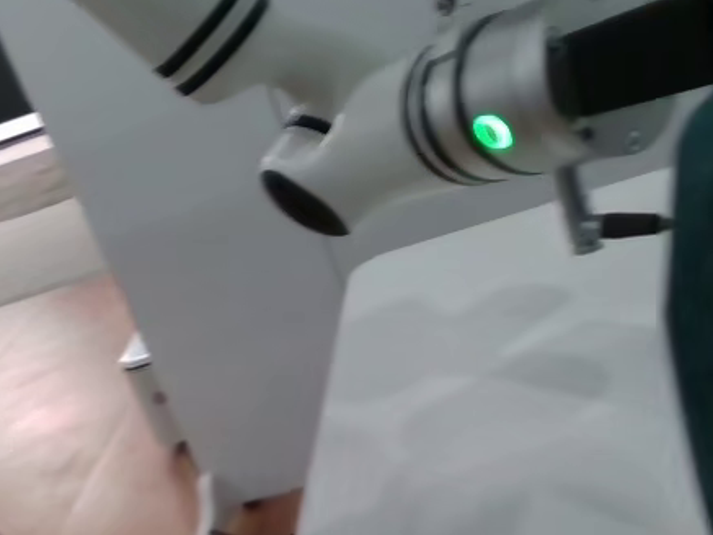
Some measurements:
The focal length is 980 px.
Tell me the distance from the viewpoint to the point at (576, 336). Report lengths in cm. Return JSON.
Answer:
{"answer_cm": 47.5}
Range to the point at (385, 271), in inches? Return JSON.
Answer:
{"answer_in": 25.4}
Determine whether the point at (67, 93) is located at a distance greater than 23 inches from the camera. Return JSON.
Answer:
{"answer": true}
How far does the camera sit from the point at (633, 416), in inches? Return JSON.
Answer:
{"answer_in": 15.7}
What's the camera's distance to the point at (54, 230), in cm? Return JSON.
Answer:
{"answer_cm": 355.4}
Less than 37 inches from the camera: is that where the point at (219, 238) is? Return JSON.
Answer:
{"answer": false}
